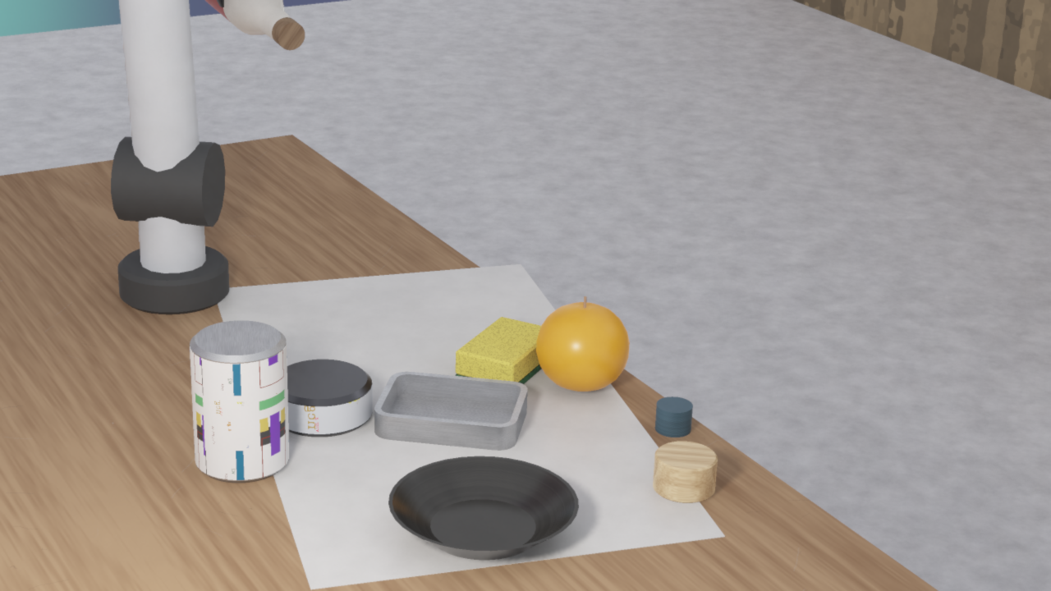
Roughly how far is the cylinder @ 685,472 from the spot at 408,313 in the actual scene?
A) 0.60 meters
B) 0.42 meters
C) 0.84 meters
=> B
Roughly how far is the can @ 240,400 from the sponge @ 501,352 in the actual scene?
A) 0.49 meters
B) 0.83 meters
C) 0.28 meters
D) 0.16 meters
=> C
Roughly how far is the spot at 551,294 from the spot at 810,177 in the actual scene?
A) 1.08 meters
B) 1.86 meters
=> A
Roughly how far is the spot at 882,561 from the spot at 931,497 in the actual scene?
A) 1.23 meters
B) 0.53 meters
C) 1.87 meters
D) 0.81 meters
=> C
